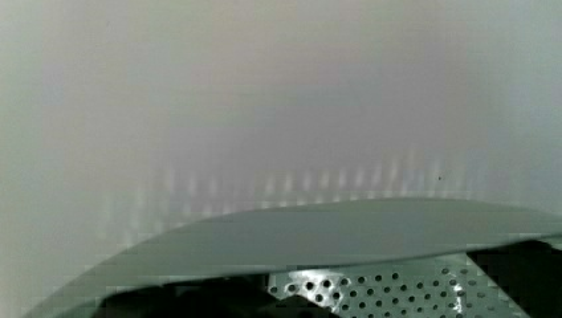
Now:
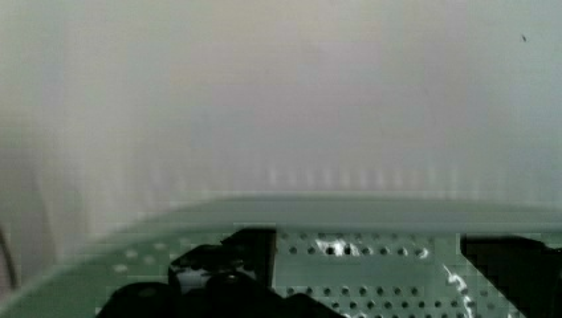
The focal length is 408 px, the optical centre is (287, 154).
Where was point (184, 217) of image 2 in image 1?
out of view
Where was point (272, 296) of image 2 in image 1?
on the gripper
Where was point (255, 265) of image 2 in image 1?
on the gripper
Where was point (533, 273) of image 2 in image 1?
on the gripper
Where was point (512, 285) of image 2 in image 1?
on the gripper
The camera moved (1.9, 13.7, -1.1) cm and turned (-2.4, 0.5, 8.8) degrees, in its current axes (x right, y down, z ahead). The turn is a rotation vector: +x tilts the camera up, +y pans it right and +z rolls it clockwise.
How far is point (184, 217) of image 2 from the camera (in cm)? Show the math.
In image 1: out of view, so can't triangulate
Depth by eye ~ 18.8 cm
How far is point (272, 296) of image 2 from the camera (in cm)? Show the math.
In image 1: it moves with the camera, so can't triangulate
Depth by eye ~ 9.5 cm
